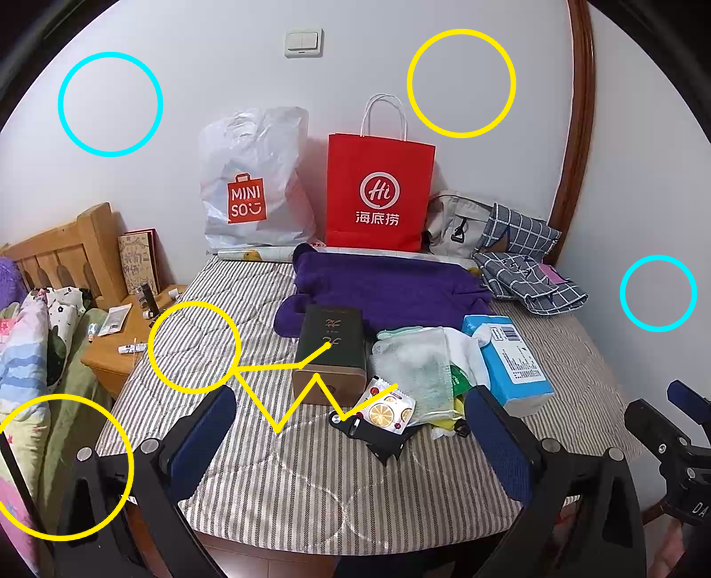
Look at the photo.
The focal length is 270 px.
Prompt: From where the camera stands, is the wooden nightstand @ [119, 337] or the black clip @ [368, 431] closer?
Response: black clip

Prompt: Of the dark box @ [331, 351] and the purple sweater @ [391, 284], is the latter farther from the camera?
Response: Yes.

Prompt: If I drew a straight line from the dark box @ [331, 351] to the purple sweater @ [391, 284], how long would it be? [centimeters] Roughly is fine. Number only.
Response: 27

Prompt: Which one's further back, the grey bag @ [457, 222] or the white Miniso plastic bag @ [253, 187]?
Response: grey bag

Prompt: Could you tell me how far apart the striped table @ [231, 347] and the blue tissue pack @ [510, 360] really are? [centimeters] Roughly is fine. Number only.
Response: 39

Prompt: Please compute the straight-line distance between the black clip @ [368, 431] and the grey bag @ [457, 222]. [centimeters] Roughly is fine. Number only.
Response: 52

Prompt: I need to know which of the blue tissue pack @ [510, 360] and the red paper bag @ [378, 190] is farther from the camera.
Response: red paper bag

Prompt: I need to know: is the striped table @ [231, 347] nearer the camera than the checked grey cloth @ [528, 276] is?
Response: Yes.

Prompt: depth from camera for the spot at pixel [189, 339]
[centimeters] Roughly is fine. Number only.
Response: 38

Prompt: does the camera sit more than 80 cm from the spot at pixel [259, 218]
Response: No.

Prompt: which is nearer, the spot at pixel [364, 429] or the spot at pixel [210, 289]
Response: spot at pixel [364, 429]

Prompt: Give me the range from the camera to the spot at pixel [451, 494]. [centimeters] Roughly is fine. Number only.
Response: 23

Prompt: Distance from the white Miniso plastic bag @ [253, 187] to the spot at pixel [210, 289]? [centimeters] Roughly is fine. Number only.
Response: 22

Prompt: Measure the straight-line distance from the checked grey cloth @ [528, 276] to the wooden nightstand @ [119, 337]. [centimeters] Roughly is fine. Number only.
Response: 108

